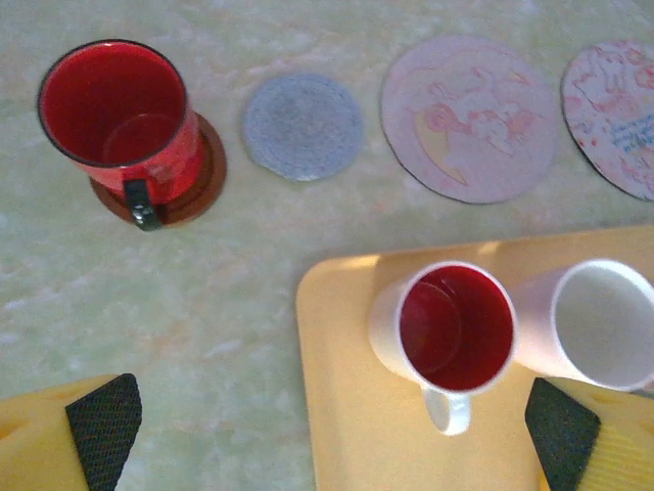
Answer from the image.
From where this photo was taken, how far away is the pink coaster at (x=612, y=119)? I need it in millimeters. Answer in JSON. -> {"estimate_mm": 408}
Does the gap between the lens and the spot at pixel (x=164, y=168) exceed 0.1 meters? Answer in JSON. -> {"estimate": true}
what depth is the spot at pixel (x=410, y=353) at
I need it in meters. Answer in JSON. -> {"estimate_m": 0.32}
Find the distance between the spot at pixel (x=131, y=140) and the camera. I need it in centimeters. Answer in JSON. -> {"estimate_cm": 33}
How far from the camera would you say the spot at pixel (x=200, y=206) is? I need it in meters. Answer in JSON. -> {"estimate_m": 0.33}
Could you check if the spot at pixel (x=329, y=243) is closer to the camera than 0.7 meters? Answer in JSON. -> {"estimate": true}
